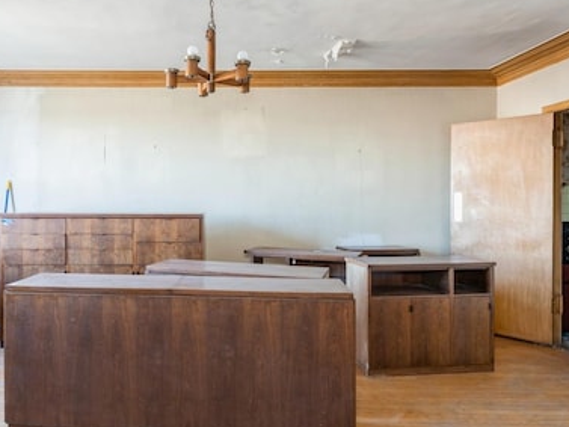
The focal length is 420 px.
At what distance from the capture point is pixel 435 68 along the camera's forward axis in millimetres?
4604

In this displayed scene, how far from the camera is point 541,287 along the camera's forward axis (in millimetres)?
4252

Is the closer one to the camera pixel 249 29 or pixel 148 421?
pixel 148 421

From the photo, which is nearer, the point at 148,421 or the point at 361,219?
the point at 148,421

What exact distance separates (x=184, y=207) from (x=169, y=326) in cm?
244

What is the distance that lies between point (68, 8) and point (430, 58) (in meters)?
3.24

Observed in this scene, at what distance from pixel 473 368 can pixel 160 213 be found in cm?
295

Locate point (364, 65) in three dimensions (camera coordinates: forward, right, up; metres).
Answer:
(4.37, 0.76, 1.48)

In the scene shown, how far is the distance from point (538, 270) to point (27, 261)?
4.65m

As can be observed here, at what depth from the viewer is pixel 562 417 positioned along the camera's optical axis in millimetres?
2877

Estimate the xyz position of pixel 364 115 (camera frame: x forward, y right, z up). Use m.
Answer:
(4.67, 0.81, 1.05)

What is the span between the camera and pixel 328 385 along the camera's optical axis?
7.09 ft

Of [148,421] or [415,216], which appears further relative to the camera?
[415,216]

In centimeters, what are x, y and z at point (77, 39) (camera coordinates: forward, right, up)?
(327, -175, 147)

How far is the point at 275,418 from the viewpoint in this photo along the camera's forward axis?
216cm

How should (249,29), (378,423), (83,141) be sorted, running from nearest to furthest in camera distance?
(378,423) → (249,29) → (83,141)

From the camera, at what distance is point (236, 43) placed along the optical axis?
353cm

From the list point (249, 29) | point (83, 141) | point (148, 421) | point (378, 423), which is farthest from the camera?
point (83, 141)

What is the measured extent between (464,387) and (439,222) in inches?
79.7

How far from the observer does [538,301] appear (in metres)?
4.27

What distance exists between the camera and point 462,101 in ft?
15.9

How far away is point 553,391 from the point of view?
3258 mm

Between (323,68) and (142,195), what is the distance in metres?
2.30
